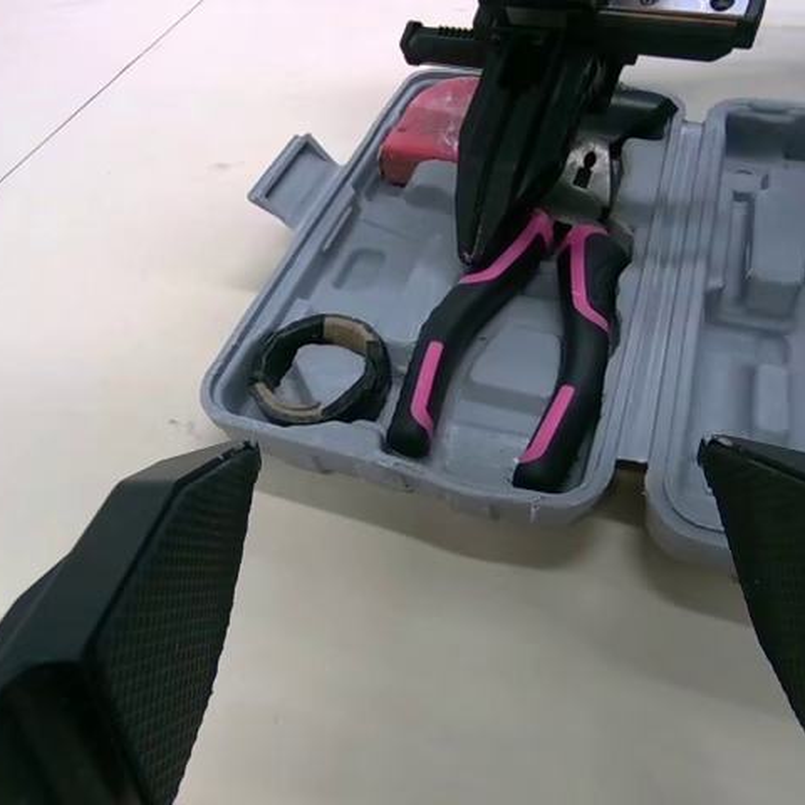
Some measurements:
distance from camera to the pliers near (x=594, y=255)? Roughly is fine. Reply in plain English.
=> The depth of the pliers near (x=594, y=255) is 22 cm.
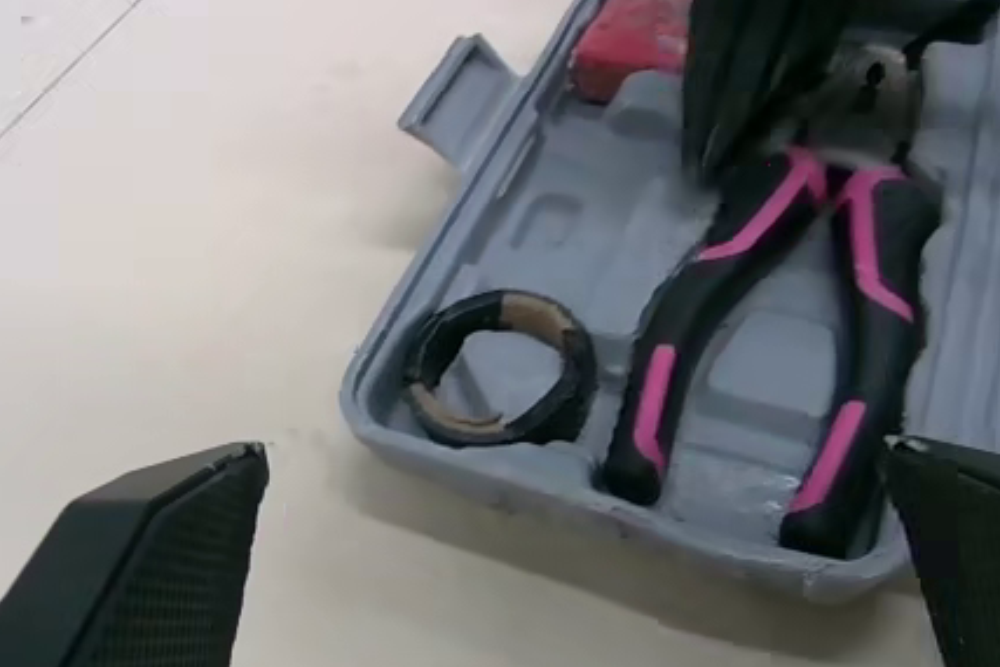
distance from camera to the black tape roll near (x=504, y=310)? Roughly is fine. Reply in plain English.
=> The depth of the black tape roll near (x=504, y=310) is 23 cm.
